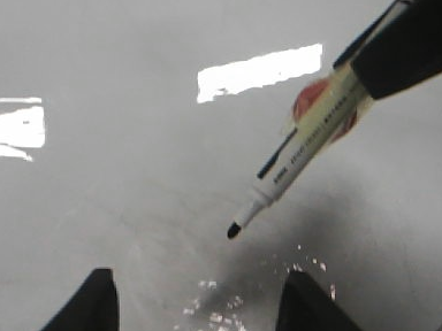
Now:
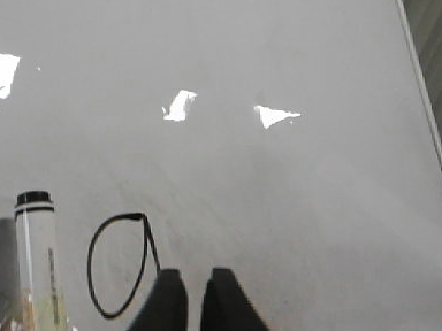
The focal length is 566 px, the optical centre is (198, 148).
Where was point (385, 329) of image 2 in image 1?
out of view
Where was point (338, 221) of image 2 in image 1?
[372, 149]
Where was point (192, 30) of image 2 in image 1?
[141, 31]
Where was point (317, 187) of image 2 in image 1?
hidden
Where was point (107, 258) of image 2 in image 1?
[135, 294]
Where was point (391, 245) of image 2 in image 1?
[440, 148]
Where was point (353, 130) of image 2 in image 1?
hidden
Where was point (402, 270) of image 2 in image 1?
out of view
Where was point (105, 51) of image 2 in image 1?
[56, 93]
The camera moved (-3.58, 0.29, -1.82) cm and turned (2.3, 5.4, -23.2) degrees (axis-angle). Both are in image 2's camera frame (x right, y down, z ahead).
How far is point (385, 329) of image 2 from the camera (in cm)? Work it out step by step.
In image 1: out of view, so can't triangulate
Depth by eye ≈ 46.9 cm
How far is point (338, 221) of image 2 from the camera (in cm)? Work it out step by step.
In image 1: (372, 149)
Lens distortion: small
With the camera's turn undone = (372, 149) rotated by (-2.3, -5.4, 23.2) degrees = (298, 227)
Shift in x = 298 - 338 = -40 px
Pixels from centre = 298 - 198 = 100 px
Depth = (focal length × move right - pixels from centre × move ahead) / shift = (566 × (-3.58) - 100 × (-1.82)) / (-40) = (-2026.28 - (-182)) / (-40) = -1844.28 / (-40) = 46.1 cm
